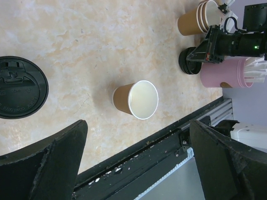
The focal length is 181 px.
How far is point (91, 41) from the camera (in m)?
0.418
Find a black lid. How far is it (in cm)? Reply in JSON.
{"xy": [9, 87], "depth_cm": 24.3}
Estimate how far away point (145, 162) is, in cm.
53.4
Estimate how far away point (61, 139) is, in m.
0.101
